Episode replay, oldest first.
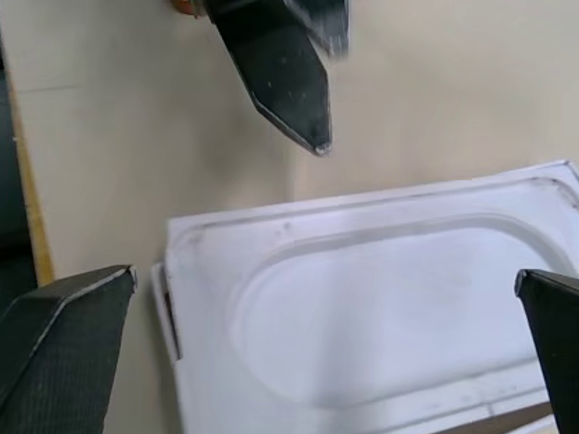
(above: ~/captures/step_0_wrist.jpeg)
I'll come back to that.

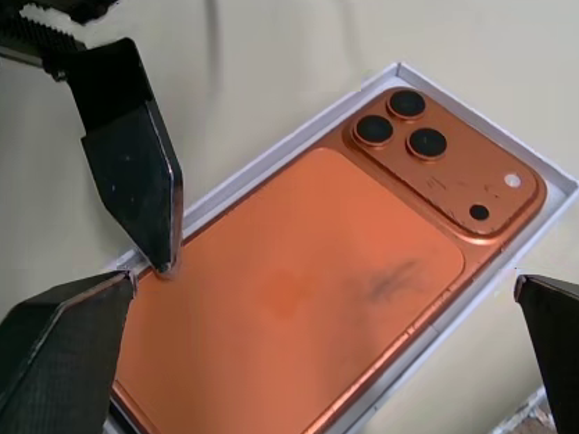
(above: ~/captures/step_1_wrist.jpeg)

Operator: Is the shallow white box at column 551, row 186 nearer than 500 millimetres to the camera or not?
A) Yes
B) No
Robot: A
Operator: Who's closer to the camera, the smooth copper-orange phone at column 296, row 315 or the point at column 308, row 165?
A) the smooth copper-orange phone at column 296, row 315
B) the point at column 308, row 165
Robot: A
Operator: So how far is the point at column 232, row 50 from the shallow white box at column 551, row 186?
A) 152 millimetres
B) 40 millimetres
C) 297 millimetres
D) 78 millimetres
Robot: A
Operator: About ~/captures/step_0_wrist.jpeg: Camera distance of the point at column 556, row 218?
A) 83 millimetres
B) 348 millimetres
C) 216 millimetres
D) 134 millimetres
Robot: C
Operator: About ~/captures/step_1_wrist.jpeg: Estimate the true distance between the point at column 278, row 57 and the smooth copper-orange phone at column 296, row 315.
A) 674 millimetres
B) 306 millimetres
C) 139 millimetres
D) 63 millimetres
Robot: C
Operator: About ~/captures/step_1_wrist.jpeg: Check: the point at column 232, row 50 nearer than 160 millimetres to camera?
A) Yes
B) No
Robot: B
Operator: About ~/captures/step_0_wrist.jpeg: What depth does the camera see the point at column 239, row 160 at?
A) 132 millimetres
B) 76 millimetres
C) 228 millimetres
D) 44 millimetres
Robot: C
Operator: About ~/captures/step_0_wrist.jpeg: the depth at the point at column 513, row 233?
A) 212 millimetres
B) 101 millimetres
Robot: A
